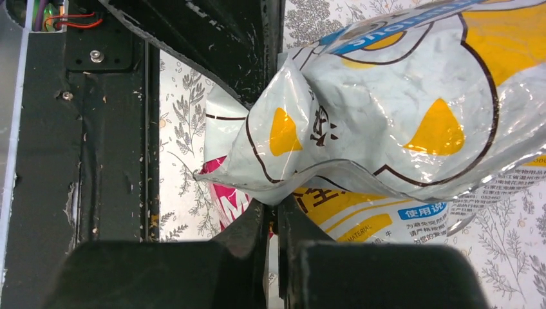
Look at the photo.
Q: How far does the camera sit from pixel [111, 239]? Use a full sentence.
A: Along the camera's viewing axis, pixel [111, 239] is 11.0 in out.
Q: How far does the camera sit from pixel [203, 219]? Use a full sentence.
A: Along the camera's viewing axis, pixel [203, 219] is 11.7 in out.
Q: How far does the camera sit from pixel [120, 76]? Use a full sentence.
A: Along the camera's viewing axis, pixel [120, 76] is 12.6 in out.
